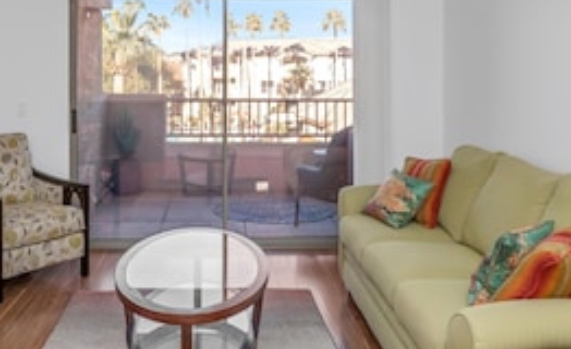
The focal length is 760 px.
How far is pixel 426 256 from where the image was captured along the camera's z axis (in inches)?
150

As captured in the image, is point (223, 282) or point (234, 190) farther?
point (234, 190)

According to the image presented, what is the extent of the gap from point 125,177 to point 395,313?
3091 mm

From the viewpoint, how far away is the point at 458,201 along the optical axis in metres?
4.42

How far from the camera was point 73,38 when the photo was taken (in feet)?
18.3

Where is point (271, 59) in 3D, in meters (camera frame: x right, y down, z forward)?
(-0.12, -0.89, 5.88)

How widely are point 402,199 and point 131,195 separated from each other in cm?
231

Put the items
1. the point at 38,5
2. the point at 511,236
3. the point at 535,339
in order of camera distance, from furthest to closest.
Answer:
the point at 38,5 > the point at 511,236 > the point at 535,339

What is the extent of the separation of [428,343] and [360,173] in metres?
3.08

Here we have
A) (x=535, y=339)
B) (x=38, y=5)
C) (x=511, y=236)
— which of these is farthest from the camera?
(x=38, y=5)

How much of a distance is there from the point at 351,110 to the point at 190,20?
1.42m

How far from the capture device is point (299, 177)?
6.06 metres

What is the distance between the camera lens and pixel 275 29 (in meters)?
5.84

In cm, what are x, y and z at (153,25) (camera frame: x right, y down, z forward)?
(-101, -114, 571)

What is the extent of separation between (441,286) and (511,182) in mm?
966

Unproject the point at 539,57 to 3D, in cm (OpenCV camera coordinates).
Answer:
(134, -63, 415)

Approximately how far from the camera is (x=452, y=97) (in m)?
5.63

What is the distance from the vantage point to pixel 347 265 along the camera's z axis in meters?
4.68

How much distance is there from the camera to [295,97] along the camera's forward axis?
19.5 feet

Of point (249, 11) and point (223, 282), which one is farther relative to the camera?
point (249, 11)

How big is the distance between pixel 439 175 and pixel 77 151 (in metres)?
2.67

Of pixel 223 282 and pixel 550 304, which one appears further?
pixel 223 282

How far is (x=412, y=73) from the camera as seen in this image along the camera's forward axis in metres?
5.80
